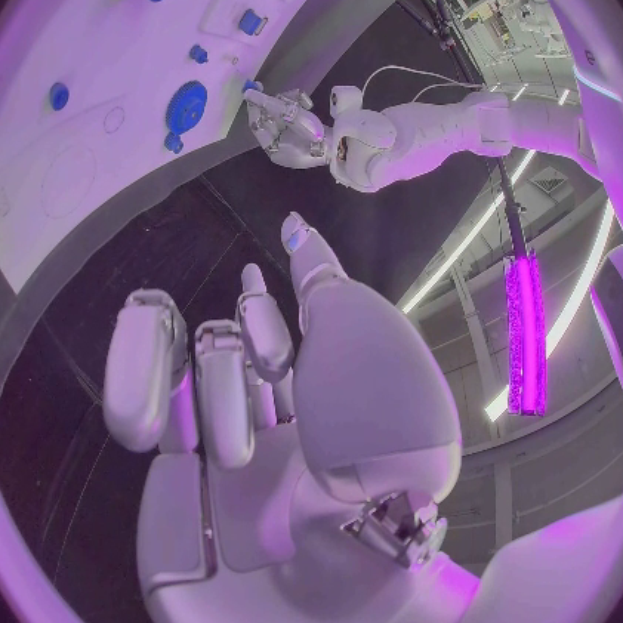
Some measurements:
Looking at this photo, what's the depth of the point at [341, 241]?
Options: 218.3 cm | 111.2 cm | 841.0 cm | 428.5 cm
111.2 cm
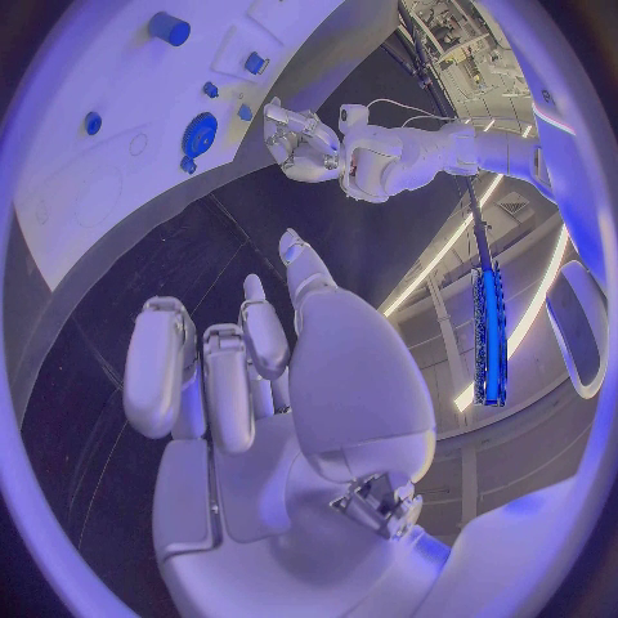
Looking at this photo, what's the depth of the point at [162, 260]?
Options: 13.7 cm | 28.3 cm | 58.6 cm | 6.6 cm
58.6 cm
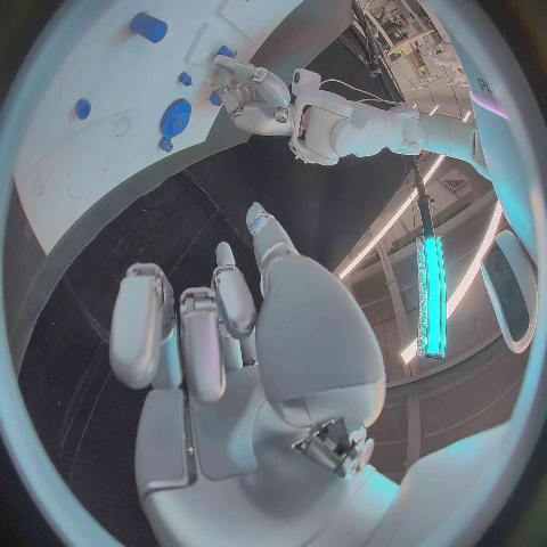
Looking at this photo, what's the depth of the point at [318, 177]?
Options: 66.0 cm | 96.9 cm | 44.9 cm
96.9 cm
